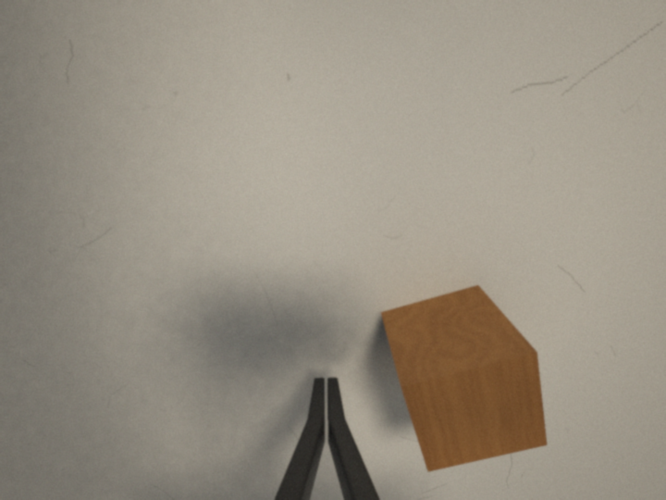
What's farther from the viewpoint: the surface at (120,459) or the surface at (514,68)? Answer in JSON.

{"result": "surface at (120,459)"}

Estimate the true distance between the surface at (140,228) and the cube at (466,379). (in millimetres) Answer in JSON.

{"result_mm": 128}

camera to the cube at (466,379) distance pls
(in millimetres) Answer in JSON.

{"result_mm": 104}

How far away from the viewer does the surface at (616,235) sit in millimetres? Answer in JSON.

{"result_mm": 132}

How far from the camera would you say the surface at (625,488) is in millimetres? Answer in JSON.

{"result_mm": 192}

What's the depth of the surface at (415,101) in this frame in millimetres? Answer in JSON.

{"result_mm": 112}

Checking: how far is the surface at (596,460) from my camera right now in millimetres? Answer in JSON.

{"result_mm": 183}

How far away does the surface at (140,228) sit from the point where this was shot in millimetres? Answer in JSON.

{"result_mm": 128}

